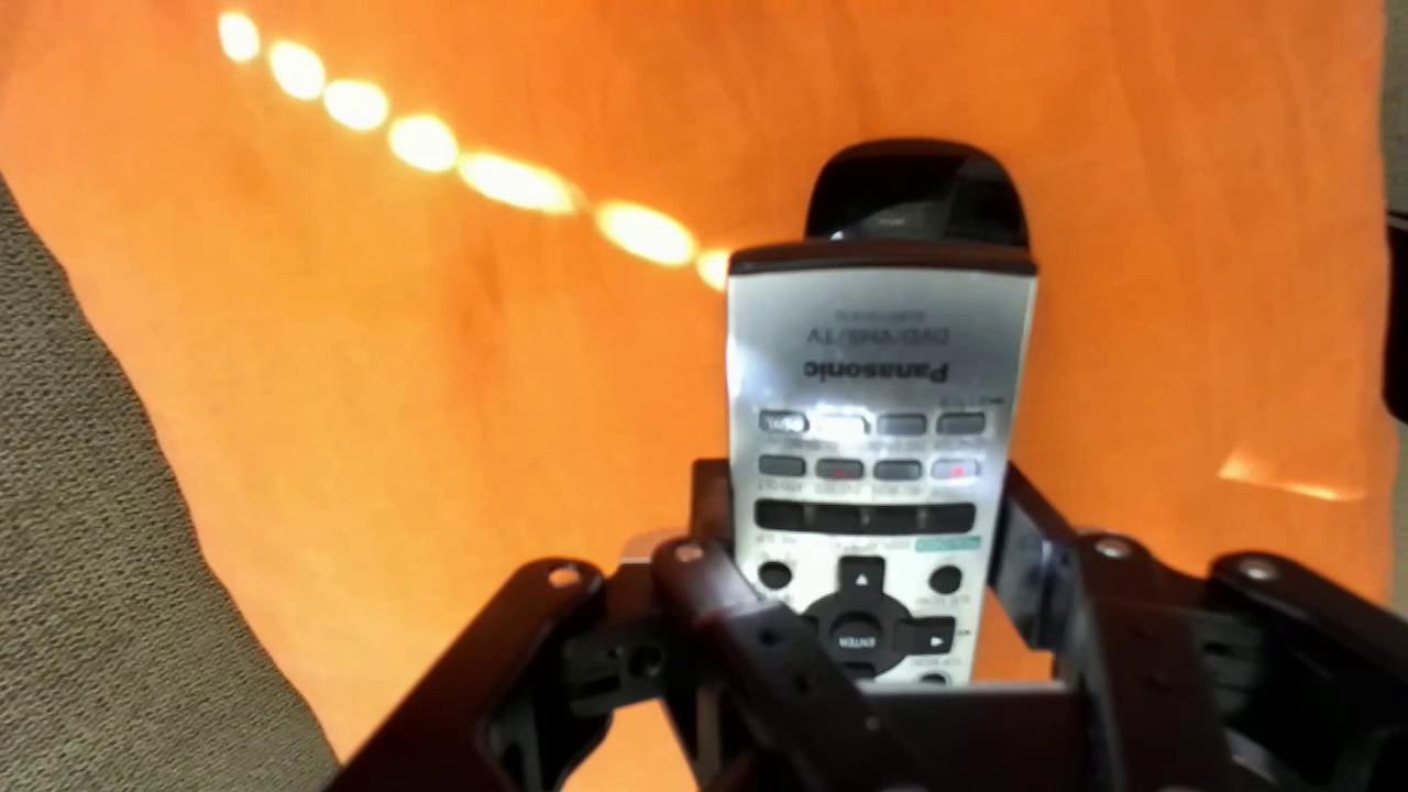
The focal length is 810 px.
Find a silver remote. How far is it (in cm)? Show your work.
Location: (877, 326)
Edge pixels: (729, 455), (1006, 466)
Apparent span = sqrt((1006 - 729)^2 + (466 - 455)^2) = 277 px
Physical span: about 4.8 cm
Distance from the camera = focal length * physical span / apparent span = 810 * 4.8 / 277 = 14.0 cm
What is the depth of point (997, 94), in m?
0.177
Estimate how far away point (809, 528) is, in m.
0.148
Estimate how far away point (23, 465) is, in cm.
28.2
